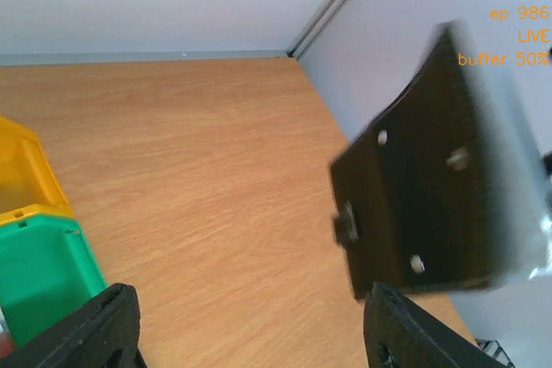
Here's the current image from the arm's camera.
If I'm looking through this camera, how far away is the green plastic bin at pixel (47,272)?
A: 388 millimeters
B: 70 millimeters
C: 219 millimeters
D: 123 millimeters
A
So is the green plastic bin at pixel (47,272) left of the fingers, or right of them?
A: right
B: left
B
